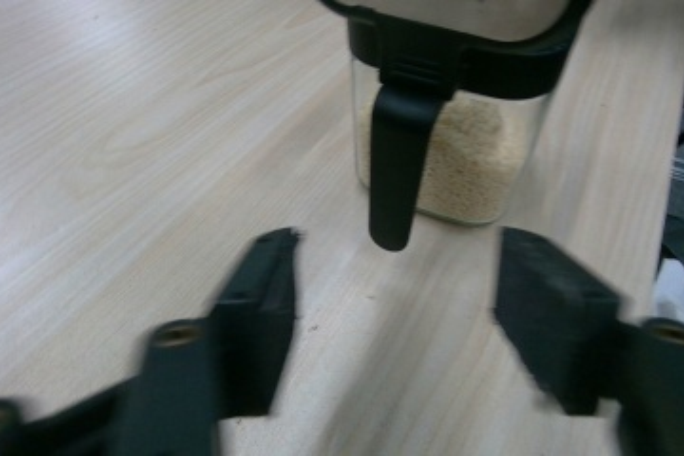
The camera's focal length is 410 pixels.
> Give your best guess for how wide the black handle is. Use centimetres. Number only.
1.6
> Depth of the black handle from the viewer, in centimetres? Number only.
11.6
